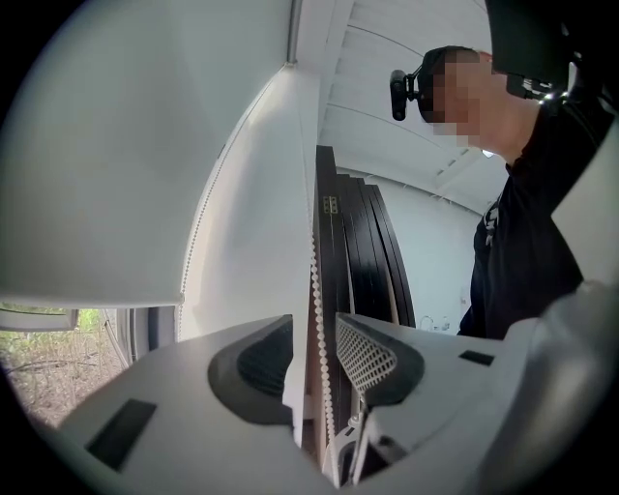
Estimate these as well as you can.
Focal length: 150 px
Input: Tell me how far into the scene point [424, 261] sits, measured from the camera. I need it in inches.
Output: around 60.7 in
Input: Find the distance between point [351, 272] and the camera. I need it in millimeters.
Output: around 445 mm
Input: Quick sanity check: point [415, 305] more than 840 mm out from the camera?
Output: yep
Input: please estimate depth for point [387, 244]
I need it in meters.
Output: around 0.491 m
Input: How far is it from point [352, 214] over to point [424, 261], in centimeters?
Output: around 165.3 cm
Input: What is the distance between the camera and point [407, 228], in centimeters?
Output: around 162.9 cm
